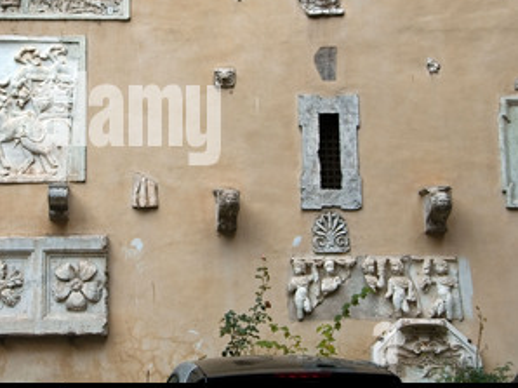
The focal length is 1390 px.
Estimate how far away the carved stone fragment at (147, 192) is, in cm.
1247.7
